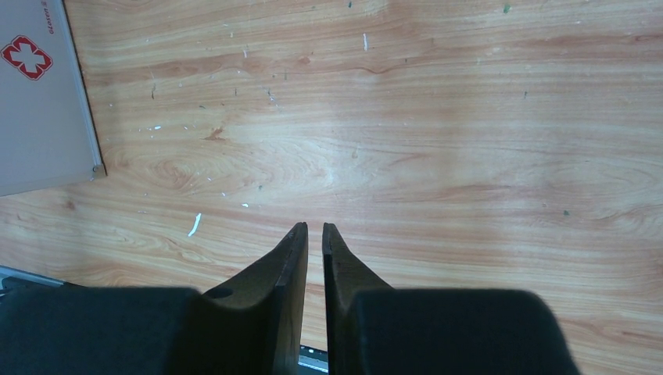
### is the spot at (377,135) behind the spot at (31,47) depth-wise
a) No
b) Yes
a

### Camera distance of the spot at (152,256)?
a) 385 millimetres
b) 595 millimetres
a

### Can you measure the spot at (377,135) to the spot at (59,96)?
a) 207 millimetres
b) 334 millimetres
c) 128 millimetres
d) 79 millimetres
b

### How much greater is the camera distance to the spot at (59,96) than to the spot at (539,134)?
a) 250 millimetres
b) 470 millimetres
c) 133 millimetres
c

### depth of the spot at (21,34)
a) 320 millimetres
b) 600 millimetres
a

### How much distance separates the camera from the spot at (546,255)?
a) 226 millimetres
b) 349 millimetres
a

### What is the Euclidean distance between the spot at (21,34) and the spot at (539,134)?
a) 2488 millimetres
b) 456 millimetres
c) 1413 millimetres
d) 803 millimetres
b

